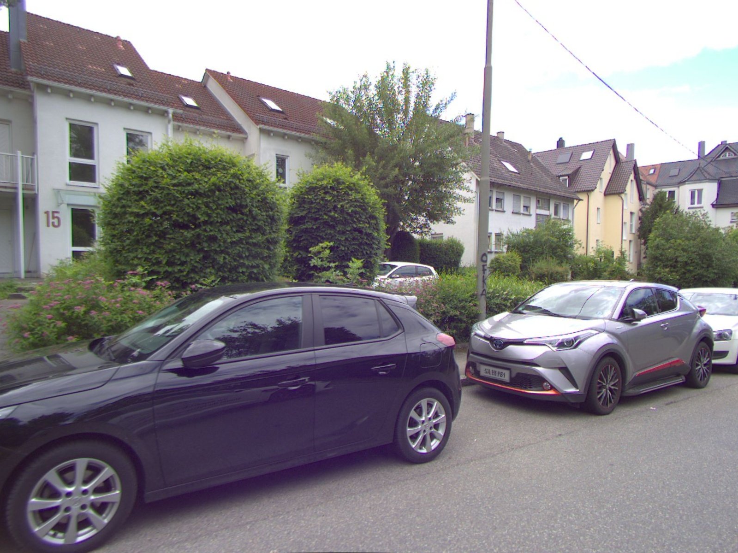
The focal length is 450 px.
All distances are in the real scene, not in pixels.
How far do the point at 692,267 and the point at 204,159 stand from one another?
25.1 meters

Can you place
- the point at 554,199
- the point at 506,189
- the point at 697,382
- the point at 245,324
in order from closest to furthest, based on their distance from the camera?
the point at 245,324, the point at 697,382, the point at 506,189, the point at 554,199

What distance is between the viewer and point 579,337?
534cm

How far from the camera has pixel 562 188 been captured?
126ft

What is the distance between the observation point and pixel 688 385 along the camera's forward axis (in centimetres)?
652

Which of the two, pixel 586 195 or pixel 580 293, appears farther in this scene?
pixel 586 195

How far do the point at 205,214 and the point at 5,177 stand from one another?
11.1 meters

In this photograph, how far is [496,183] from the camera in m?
32.4

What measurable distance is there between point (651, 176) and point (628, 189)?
45.0 feet

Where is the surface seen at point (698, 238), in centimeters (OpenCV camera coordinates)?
(1610, -181, 2331)

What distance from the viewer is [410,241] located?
23439 millimetres

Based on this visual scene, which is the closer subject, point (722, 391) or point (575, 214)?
point (722, 391)

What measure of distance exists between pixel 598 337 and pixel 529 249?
2436 cm

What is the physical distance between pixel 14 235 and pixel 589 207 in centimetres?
4502

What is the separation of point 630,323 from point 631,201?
50739 millimetres

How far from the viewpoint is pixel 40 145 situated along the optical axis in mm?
13990

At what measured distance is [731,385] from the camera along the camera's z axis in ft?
21.9

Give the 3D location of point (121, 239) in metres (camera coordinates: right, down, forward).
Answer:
(-3.80, -0.54, 6.75)

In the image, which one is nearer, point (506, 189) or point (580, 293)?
point (580, 293)

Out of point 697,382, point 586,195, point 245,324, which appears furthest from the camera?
point 586,195

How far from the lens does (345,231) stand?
9373 millimetres

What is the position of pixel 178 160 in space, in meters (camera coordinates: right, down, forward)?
(-2.92, -1.71, 6.79)

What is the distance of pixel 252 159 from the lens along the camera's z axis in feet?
25.1
